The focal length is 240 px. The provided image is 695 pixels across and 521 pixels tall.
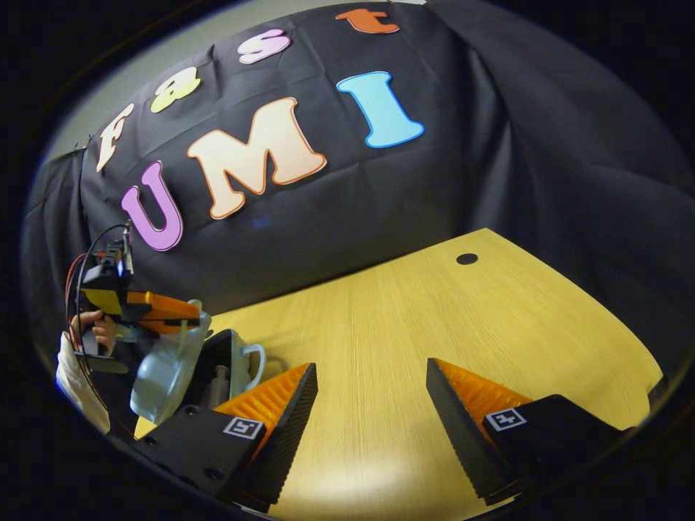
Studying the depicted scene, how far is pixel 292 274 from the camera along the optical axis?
700 mm

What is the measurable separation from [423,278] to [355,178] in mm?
346

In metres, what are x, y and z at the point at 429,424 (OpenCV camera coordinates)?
(0.102, 0.245, 0.218)

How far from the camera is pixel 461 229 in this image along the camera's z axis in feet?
2.163

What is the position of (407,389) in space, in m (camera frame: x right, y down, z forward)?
(0.087, 0.223, 0.294)

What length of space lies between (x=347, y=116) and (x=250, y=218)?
425 millimetres

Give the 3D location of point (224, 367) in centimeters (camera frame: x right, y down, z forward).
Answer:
(-30.5, 28.7, 44.6)

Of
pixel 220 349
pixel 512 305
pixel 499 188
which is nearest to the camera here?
pixel 512 305

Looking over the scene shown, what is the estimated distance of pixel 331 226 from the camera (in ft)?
2.094

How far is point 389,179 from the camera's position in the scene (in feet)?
1.932

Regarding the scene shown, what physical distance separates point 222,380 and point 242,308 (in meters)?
0.379

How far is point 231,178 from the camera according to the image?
56.1 centimetres

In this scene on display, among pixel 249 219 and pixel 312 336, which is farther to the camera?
pixel 249 219

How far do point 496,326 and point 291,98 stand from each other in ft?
2.637

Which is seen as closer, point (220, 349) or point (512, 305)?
point (512, 305)

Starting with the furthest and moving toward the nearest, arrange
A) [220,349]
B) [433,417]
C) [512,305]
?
1. [220,349]
2. [512,305]
3. [433,417]

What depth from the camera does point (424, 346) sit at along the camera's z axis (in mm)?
360

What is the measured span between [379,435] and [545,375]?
24.8 centimetres

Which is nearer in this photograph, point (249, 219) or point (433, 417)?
point (433, 417)

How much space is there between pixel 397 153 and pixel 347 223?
0.864 feet

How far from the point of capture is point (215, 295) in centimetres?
71.6

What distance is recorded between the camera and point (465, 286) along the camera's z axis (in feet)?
1.489

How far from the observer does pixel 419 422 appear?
0.228 meters
